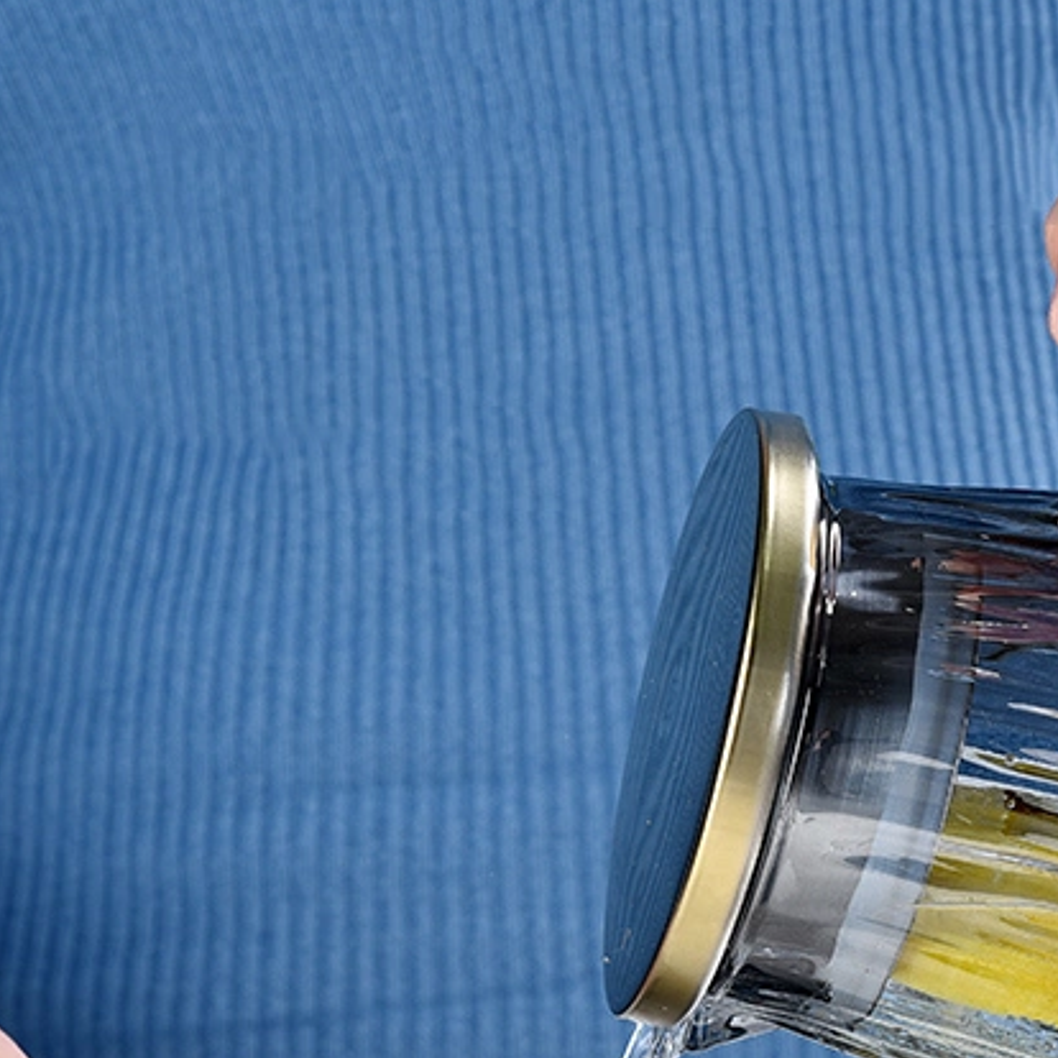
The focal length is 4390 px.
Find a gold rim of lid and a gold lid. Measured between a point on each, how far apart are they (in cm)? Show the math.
Gold rim of lid: pixel (744, 729), depth: about 59.8 cm
Gold lid: pixel (714, 719), depth: about 60.8 cm
Difference in the image plane: about 0.5 cm
Depth difference = 60.8 - 59.8 = 1.0 cm
Straight-line distance = sqrt(difference in the image plane^2 + depth difference^2) = sqrt(0.5^2 + 1.0^2) = 1.1 cm
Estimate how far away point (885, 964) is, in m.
0.621
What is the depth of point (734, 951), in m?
0.617
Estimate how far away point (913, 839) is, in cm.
61.3
